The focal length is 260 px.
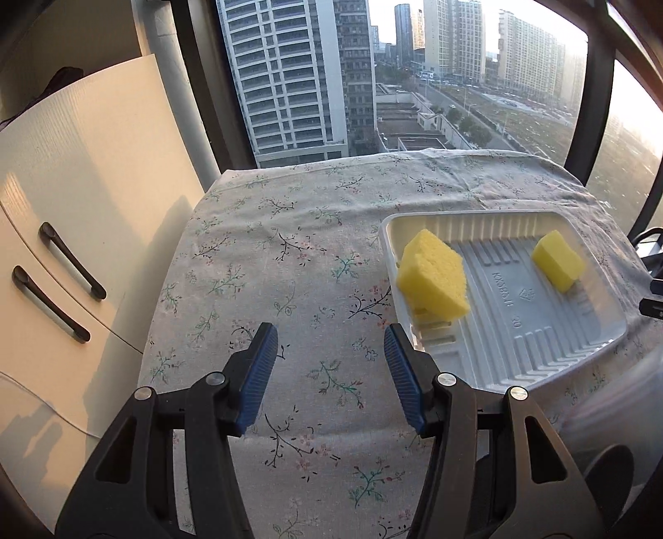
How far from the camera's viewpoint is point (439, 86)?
528 millimetres

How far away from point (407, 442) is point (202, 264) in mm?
277

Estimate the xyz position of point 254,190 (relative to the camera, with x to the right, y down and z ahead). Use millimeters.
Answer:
(-116, -114, 371)

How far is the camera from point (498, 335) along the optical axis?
0.606 ft

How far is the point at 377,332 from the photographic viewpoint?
206mm

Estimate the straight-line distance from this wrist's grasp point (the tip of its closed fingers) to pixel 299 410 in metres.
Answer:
0.086

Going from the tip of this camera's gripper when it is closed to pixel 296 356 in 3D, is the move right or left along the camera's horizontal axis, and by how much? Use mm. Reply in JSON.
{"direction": "left", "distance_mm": 26}

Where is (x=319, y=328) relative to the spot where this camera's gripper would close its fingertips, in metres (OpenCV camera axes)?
(-0.008, 0.019, 0.083)

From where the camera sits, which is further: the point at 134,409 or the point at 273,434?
the point at 273,434

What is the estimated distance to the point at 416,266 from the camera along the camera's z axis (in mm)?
184

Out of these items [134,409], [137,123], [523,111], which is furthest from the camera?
[523,111]

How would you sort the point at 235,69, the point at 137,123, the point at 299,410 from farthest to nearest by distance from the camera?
the point at 235,69, the point at 137,123, the point at 299,410

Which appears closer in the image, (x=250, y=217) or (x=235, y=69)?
(x=250, y=217)

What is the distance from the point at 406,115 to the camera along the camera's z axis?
1.979ft

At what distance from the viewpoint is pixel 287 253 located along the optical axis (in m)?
0.275

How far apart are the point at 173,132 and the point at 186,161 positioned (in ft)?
0.249

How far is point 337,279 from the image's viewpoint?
0.246m

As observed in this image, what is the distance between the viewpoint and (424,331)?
19.9 cm

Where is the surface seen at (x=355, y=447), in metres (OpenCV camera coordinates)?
(0.019, 0.129, 0.147)

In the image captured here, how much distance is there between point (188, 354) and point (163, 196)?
32.2cm

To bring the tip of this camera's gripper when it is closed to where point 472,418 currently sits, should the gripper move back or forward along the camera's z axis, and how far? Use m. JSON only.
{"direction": "back", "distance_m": 0.074}

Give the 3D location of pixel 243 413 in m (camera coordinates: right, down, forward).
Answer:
(-0.027, 0.047, 0.068)

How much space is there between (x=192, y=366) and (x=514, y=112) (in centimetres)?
95.8

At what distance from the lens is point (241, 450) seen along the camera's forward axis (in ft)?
0.485

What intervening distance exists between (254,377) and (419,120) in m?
0.750

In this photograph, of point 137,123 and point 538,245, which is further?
point 137,123

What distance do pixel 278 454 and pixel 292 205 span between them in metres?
0.288
